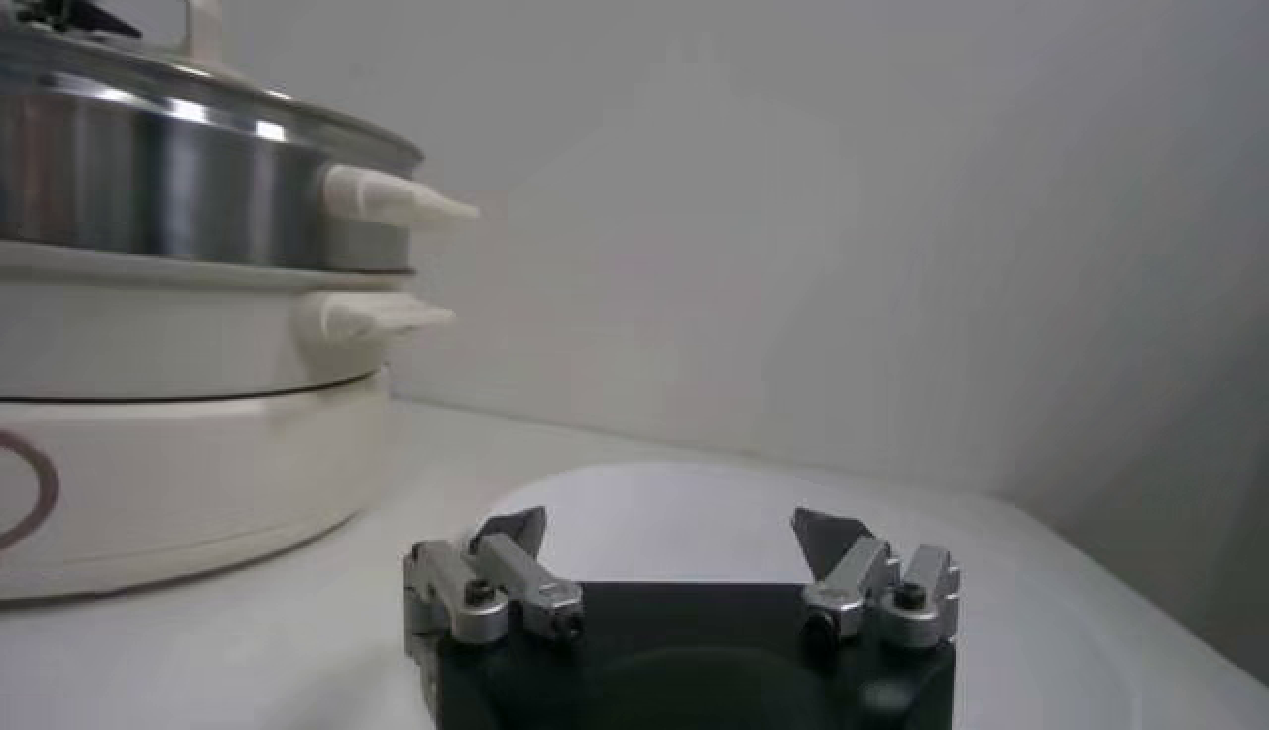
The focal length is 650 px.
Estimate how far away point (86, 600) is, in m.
0.276
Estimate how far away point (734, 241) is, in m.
0.626
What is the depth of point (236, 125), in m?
0.263
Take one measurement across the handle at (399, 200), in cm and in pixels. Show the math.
Physical size: about 8.2 cm
Edge pixels: (324, 188), (479, 214)
Size in the image = sqrt((479 - 324)^2 + (214 - 188)^2) = 157 px
